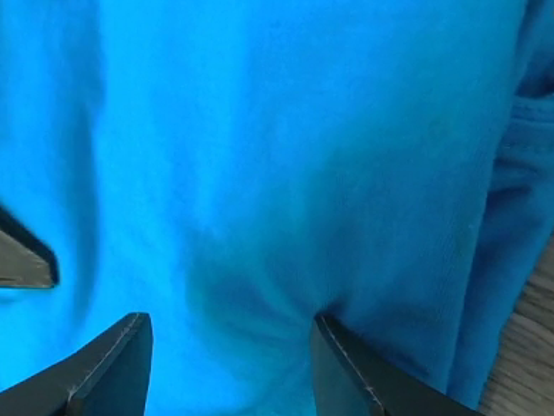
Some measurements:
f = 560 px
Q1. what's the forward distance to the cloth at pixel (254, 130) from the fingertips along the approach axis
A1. around 0.038m

